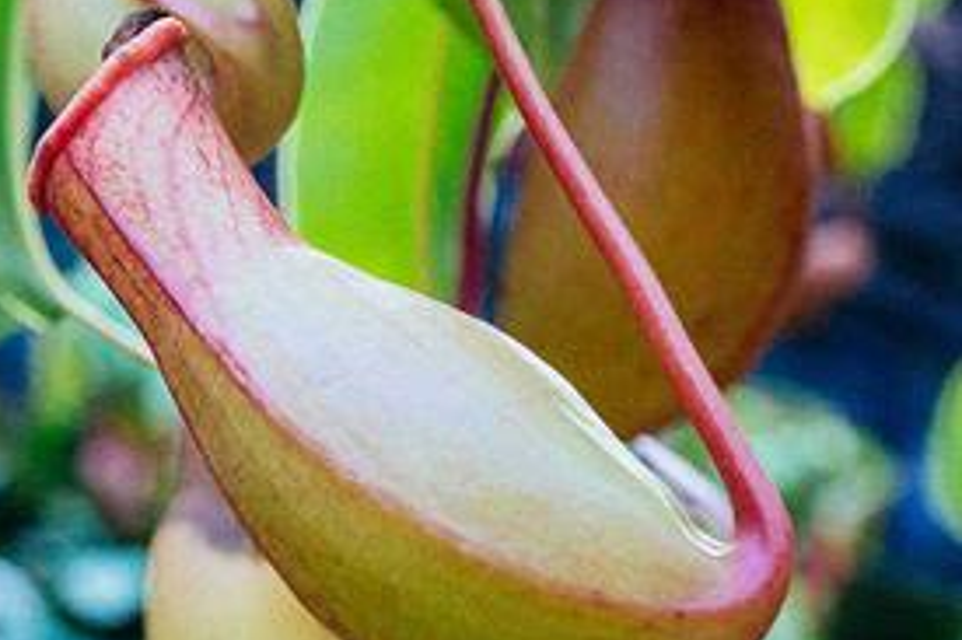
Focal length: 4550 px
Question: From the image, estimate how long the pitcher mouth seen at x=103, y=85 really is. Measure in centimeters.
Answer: 2.6 cm

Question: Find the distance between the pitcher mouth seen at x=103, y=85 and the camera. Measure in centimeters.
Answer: 52.0 cm

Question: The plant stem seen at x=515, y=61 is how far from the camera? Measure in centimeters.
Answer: 52.2 cm

